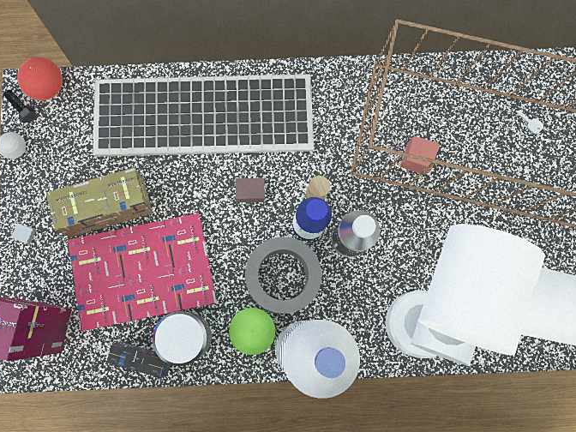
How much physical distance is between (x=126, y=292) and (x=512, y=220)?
62.1cm

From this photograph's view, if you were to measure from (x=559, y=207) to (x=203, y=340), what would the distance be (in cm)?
60.8

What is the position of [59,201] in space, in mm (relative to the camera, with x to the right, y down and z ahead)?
(-339, -21, 844)

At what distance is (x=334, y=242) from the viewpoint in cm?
90.3

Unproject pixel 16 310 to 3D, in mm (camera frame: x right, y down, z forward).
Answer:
(-329, 115, 687)

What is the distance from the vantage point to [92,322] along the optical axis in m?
0.869

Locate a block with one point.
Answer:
(249, 190)

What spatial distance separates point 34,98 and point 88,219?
235 millimetres

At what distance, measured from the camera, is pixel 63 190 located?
84.8 centimetres

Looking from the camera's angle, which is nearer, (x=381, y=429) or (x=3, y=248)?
(x=3, y=248)

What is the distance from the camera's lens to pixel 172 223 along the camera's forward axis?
0.904 m

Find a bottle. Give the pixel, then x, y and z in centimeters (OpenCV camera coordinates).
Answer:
[311,218], at (3.2, 0.3, 81.3)

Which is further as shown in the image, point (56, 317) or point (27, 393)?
point (27, 393)

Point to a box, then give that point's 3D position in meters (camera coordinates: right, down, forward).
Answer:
(9, 327), at (-0.335, 0.135, 0.683)

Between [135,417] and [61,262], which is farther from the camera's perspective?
[135,417]

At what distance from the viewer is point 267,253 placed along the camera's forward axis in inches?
34.48

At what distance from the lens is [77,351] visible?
2.880 feet

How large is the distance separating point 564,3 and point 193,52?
0.816m

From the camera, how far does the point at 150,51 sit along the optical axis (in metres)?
1.352

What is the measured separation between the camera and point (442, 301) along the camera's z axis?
461mm
